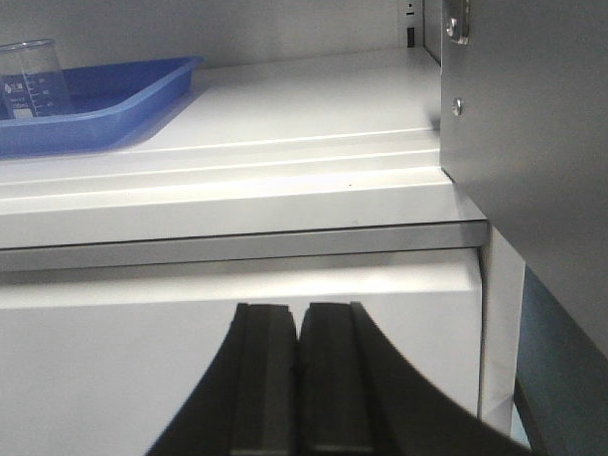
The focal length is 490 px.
Next, the distance between the tray seen at (x=110, y=110) and the open cabinet door seen at (x=547, y=135).
0.302 metres.
the camera and the open cabinet door seen at (x=547, y=135) less than 0.4 metres apart? Reply YES or NO.
YES.
what is distance between the surface at (x=563, y=83) and the surface at (x=428, y=0)
0.451 metres.
what is distance of the tray seen at (x=110, y=110) to the camera
0.363 metres.
I'd like the distance from the camera to the surface at (x=563, y=83).
0.161 metres.
Roughly how much farther back than the surface at (x=597, y=104) is the surface at (x=428, y=0)?
0.409 metres.
Which of these is closer to the viewer: the surface at (x=321, y=2) or the surface at (x=540, y=204)?
The surface at (x=540, y=204).
